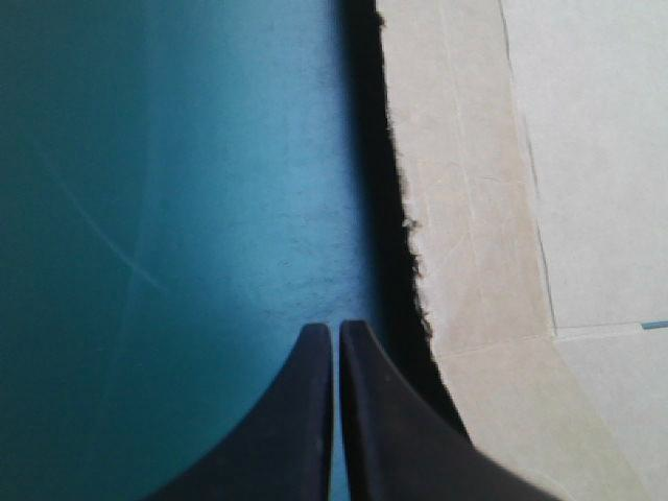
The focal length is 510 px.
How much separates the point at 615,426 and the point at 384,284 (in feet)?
0.501

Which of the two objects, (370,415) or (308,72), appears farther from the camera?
(308,72)

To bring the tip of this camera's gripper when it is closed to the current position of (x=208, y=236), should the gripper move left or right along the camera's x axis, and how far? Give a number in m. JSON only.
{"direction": "left", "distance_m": 0.060}

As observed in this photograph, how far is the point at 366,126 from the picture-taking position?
0.901 feet

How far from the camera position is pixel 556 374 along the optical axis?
278 mm

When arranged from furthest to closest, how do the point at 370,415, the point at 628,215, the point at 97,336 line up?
the point at 628,215 → the point at 97,336 → the point at 370,415

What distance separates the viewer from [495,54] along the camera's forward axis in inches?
11.68

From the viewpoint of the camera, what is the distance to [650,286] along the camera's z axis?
302 mm

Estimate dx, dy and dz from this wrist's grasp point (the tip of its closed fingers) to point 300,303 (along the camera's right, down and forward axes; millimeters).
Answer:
(-16, 7, 134)

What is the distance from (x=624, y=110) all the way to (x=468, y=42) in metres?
0.106

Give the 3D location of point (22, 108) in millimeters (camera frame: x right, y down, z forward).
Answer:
(-140, -53, 238)

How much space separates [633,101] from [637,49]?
3.4 cm

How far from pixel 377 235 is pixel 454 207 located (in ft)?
0.136

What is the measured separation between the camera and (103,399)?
0.229m

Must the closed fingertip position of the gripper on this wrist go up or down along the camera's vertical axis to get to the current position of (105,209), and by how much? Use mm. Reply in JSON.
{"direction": "up", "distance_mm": 39}

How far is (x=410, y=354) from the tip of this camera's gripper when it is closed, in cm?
15.2

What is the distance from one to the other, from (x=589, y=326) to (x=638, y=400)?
0.050m

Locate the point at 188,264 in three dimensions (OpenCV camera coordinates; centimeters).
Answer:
(-6.7, 1.9, 24.6)

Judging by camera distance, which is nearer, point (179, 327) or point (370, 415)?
point (370, 415)

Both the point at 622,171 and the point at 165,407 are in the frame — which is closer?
the point at 165,407

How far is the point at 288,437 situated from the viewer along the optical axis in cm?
7.3

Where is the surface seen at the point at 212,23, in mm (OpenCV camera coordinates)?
(-59, -102, 263)

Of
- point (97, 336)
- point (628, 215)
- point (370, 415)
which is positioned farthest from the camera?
point (628, 215)

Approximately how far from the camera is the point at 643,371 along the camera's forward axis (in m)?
0.294

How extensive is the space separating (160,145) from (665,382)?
30.5 centimetres

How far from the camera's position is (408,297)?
26.7cm

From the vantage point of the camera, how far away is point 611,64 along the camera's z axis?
1.029ft
